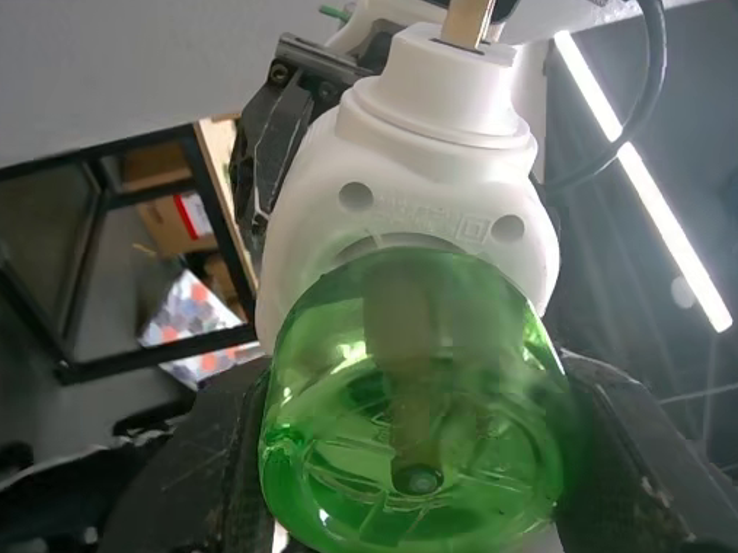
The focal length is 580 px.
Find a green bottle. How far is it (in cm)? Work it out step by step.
Pixel: (419, 418)
Endpoints: (270, 386), (567, 435)
Size in pixels = sqrt((567 - 270)**2 + (435 - 386)**2) = 301 px
Actual size ~ 3.8 cm
Depth = focal length * actual size / size in pixels = 580 * 3.8 / 301 = 7.3 cm
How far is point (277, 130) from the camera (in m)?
0.151
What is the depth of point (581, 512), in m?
0.076
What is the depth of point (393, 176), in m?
0.093
